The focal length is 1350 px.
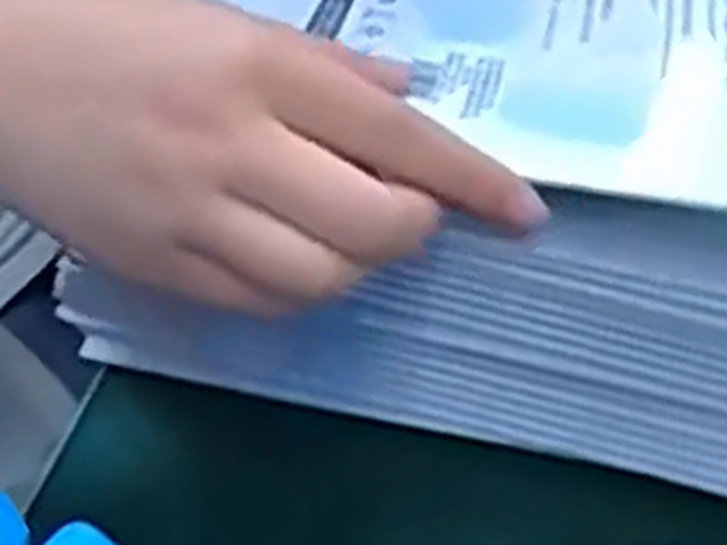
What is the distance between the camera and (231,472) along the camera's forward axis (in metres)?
0.42

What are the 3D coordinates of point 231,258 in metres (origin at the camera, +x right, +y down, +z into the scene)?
(-0.031, -0.003, 0.323)

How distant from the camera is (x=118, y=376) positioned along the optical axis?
445 millimetres

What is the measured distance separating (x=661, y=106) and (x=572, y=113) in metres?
0.03

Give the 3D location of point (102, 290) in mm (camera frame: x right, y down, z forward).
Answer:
(-85, 6, 446)

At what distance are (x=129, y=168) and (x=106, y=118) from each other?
13mm

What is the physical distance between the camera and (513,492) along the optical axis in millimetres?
420

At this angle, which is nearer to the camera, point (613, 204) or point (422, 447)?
point (613, 204)

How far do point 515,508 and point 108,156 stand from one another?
17.4 centimetres

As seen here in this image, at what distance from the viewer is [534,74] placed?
15.34 inches

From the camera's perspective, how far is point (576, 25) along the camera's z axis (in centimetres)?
41.5

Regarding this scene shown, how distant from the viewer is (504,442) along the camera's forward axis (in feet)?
1.39

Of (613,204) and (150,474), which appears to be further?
(150,474)

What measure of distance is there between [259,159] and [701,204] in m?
0.12

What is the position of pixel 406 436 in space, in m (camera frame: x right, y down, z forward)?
(0.014, 0.053, 0.434)

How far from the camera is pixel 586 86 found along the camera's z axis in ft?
1.27

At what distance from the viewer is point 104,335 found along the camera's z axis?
448mm

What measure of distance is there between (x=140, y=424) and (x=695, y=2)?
0.731ft

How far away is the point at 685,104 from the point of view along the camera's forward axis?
0.38m

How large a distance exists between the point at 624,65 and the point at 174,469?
0.19 meters
